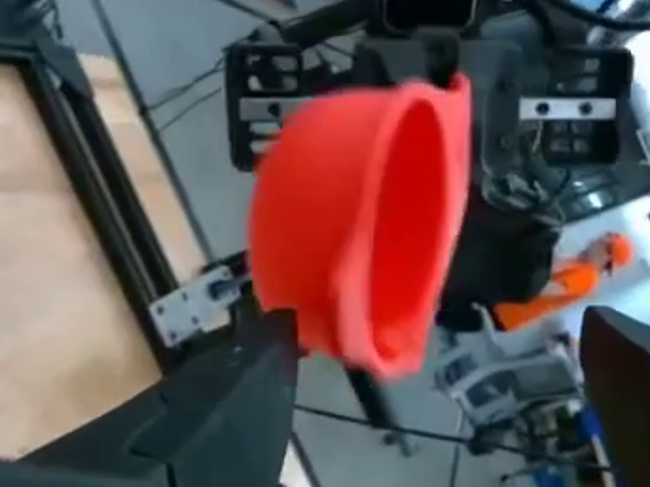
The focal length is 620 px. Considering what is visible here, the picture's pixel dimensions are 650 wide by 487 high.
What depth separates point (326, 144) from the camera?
126 mm

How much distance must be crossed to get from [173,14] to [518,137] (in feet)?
10.601

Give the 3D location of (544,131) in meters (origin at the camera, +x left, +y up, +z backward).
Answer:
(-0.105, 0.053, -0.284)

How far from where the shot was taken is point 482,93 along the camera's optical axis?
25.1 cm

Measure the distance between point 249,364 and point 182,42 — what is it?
3304mm

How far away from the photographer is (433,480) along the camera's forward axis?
4.002 metres

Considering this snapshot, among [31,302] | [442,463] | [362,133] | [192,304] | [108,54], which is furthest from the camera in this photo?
[442,463]

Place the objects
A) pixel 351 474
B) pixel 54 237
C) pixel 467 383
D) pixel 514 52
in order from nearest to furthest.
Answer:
pixel 514 52, pixel 54 237, pixel 351 474, pixel 467 383

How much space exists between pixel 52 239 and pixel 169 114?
7.362ft

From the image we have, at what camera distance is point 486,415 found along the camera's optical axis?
3.512 m

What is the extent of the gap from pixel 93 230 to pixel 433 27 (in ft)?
1.628

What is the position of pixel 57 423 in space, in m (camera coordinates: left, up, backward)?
(0.222, -0.151, -0.535)

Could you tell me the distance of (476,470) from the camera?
4885 mm

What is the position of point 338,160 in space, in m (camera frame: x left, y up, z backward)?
(-0.003, 0.017, -0.123)

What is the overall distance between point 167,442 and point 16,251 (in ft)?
1.841

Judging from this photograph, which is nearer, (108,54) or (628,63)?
(628,63)

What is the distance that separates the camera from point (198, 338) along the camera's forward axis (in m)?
0.717

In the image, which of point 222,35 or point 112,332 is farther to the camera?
point 222,35

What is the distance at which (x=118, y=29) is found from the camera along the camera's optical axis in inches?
104.57

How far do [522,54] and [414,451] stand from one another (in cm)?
393.2

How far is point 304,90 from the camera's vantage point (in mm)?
283

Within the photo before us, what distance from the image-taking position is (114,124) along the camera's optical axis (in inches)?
30.03

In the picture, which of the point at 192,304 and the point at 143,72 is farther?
the point at 143,72
